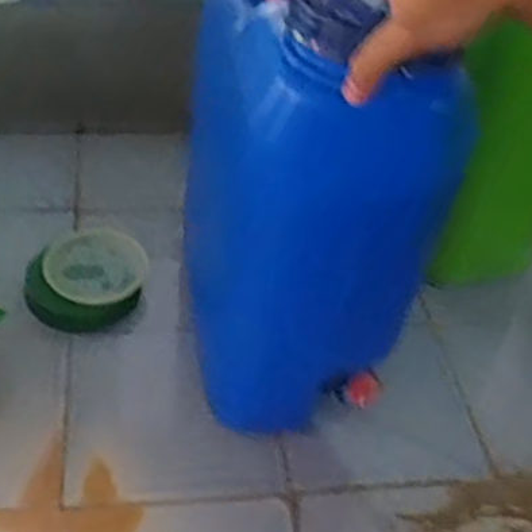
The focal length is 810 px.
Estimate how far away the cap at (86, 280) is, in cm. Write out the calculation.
Edges: (24, 279), (147, 279)
Actual size: about 13.7 cm
Size in pixels = 147 - 24 = 123 px
Distance from the camera = focal length * actual size / size in pixels = 810 * 13.7 / 123 = 90.2 cm
